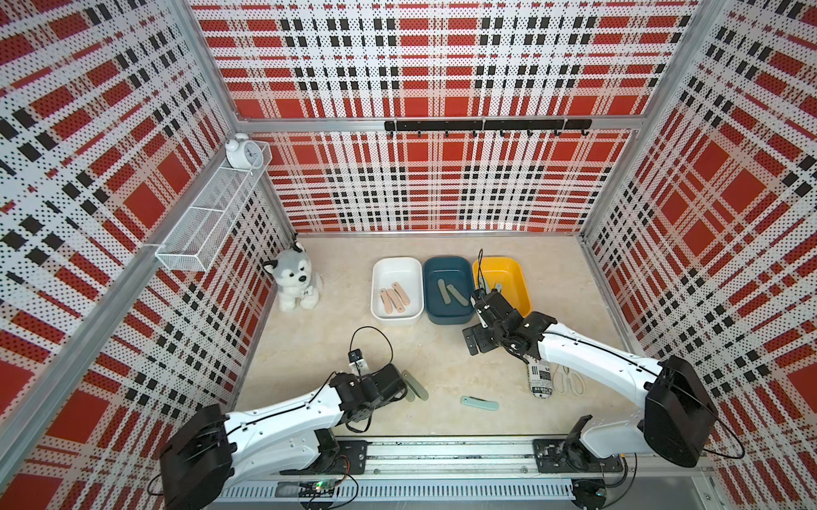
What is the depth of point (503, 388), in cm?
87.2
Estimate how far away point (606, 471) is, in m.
0.725
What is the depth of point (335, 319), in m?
1.008
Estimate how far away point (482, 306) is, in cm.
66.0
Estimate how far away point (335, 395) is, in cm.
57.0
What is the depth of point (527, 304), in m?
0.957
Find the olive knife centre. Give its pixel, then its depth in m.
(441, 284), 1.076 m
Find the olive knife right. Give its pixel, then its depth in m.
(464, 301), 1.032 m
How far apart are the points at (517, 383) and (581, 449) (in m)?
0.238
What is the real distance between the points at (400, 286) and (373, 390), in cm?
47.8
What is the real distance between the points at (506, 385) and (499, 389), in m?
0.024
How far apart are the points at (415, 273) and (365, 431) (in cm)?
53.9
